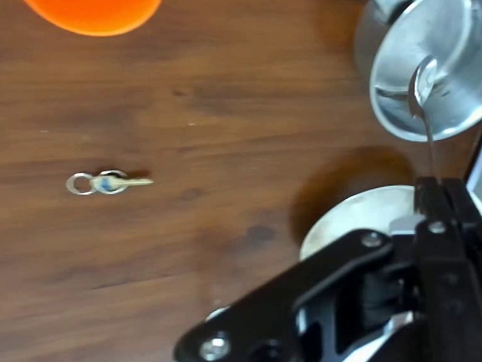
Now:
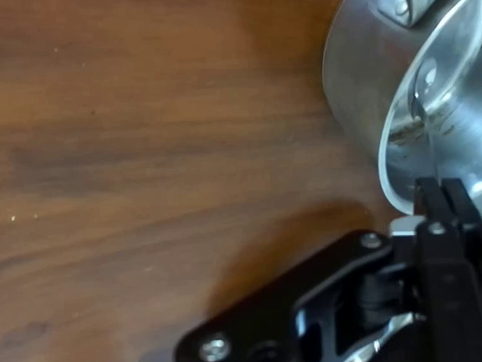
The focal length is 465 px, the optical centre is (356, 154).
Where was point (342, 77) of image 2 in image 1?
[361, 54]
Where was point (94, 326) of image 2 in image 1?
[225, 199]
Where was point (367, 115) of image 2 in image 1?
[369, 74]
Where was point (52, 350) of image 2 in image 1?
[203, 209]
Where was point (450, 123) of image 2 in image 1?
[447, 89]
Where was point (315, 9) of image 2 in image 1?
[348, 15]
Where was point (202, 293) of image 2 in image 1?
[286, 191]
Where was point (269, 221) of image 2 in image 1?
[327, 148]
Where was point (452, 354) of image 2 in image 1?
on the gripper
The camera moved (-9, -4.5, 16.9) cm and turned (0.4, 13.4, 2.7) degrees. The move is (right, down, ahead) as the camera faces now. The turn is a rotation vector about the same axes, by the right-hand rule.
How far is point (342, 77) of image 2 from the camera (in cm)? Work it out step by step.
In image 1: (361, 54)
Lens distortion: small
Corrected for the turn = (361, 54) rotated by (-0.4, -13.4, -2.7) degrees = (246, 57)
Shift in x = 246 − 342 = -96 px
Pixels from centre = 246 − 356 = -110 px
Depth = (focal length × move right − pixels from centre × move ahead) ÷ shift = (465 × (-9) − (-110) × 16.9) ÷ (-96) = (-4185 − (-1859)) ÷ (-96) = -2326 ÷ (-96) = 24.2 cm
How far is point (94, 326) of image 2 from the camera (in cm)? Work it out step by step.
In image 1: (225, 199)
Lens distortion: small
Corrected for the turn = (225, 199) rotated by (-0.4, -13.4, -2.7) degrees = (99, 217)
Shift in y = 217 − 326 = -109 px
Pixels from centre = 217 − 154 = 63 px
Depth = (focal length × move down − pixels from centre × move ahead) ÷ shift = (465 × (-4.5) − 63 × 16.9) ÷ (-109) = (-2092.5 − 1064.7) ÷ (-109) = -3157.2 ÷ (-109) = 29.0 cm
